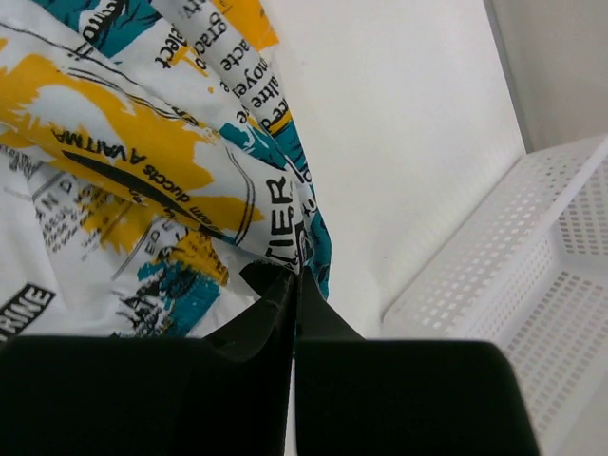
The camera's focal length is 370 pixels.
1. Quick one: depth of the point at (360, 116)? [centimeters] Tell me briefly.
Seen from the camera, the point at (360, 116) lies at a depth of 31.4 cm.
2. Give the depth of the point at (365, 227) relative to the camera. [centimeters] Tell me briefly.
The point at (365, 227) is at a depth of 34.0 cm.
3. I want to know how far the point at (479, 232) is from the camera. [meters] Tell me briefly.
The camera is separated from the point at (479, 232) by 0.361 m.
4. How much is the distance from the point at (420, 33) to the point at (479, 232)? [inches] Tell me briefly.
The Euclidean distance from the point at (420, 33) to the point at (479, 232) measures 7.6 in.
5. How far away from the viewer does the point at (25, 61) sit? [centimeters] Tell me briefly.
Relative to the camera, the point at (25, 61) sits at a depth of 16.0 cm.
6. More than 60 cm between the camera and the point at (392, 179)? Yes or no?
No
